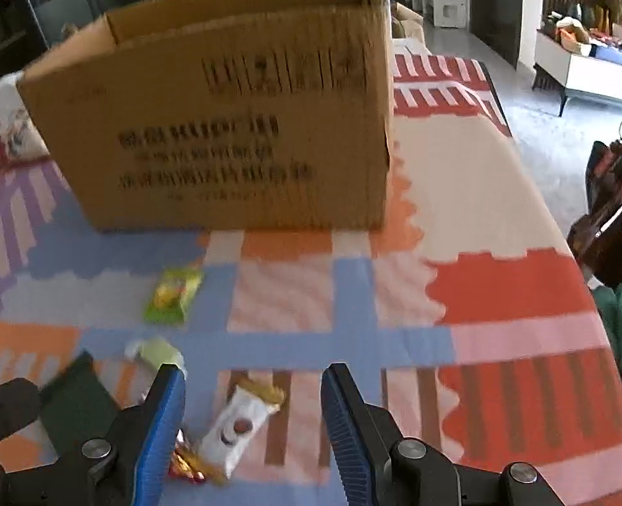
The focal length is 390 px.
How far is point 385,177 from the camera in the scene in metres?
0.232

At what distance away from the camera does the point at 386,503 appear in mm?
65

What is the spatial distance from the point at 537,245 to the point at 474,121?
0.172m

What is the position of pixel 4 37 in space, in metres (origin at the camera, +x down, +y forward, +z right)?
(-1.787, 2.060, -2.334)

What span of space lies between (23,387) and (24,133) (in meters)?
0.421

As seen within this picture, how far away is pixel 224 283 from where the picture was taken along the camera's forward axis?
250mm

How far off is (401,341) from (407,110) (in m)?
0.269

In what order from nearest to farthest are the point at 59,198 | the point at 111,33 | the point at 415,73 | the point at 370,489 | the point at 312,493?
1. the point at 370,489
2. the point at 312,493
3. the point at 111,33
4. the point at 59,198
5. the point at 415,73

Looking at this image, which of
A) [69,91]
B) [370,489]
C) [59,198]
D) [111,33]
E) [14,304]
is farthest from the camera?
[59,198]

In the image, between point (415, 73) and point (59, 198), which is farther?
point (415, 73)

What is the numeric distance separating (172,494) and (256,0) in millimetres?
347

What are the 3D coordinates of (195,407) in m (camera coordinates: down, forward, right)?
(0.083, 0.192, -0.060)

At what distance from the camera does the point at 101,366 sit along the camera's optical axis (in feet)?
0.692

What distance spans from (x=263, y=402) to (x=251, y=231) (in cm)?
13.2

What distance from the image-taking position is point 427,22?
3075mm

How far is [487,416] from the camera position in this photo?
17.5cm

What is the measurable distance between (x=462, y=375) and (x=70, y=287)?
27.6 cm

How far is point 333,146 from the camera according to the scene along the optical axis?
0.711 ft

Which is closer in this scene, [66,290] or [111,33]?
[66,290]

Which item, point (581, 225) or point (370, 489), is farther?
point (581, 225)

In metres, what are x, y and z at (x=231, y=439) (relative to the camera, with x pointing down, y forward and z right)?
(0.089, 0.170, -0.036)

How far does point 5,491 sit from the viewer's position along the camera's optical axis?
0.166ft

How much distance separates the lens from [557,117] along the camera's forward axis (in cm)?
180.2
